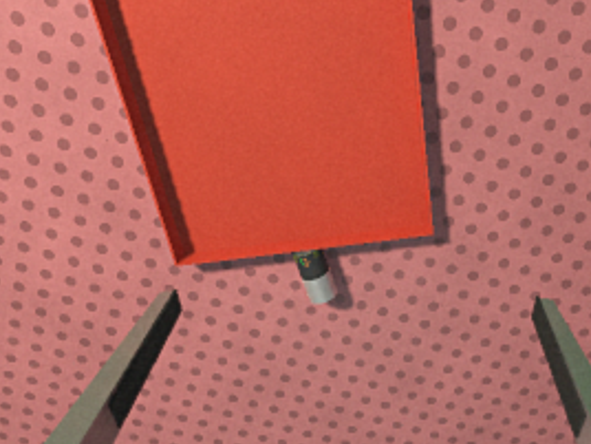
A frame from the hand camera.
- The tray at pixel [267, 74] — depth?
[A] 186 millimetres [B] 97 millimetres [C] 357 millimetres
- C
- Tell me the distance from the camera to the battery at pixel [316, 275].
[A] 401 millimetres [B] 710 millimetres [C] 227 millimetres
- A
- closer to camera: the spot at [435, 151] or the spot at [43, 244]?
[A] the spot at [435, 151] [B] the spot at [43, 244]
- A
